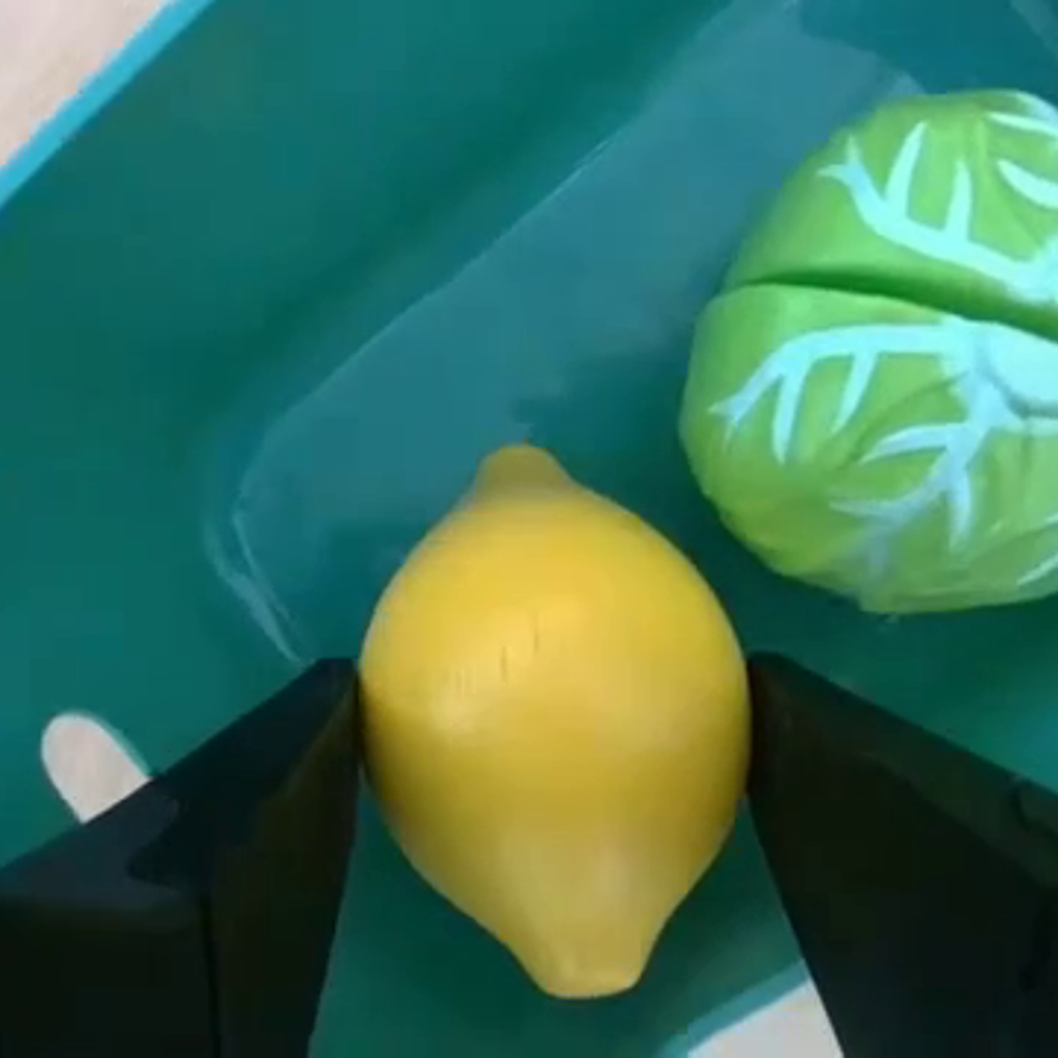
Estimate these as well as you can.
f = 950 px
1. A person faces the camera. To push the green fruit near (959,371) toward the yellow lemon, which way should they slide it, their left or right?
right
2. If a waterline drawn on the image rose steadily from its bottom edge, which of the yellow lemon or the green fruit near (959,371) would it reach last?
the green fruit
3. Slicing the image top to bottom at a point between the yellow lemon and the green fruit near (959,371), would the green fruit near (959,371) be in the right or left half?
right
